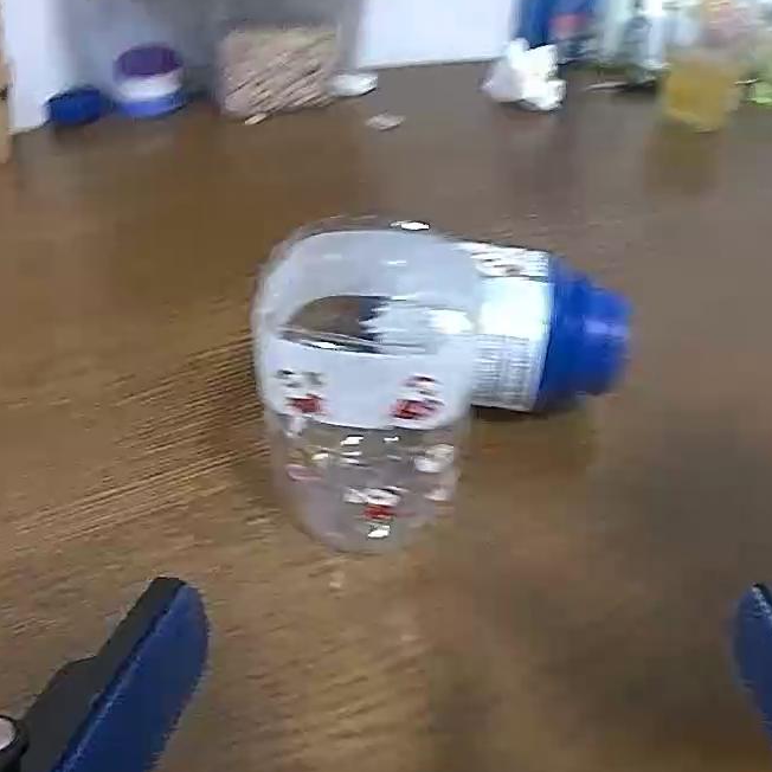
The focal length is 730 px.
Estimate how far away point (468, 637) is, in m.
0.221
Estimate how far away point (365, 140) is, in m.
0.501
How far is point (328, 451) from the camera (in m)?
0.200
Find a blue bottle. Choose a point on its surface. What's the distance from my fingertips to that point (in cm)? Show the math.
Where the fingertips would meet: pixel (462, 577), depth ≈ 13.1 cm
Blue bottle: pixel (554, 335), depth ≈ 26.0 cm
Forward = object depth - fingertip depth = 26.0 - 13.1 = 12.9 cm
Right of the fingertips ≈ 3.3 cm
Down from the fingertips ≈ -5.3 cm
Straight-line distance = √(forward² + right² + down²) = √(12.9² + 3.3² + (-5.3)²) = 14.3 cm
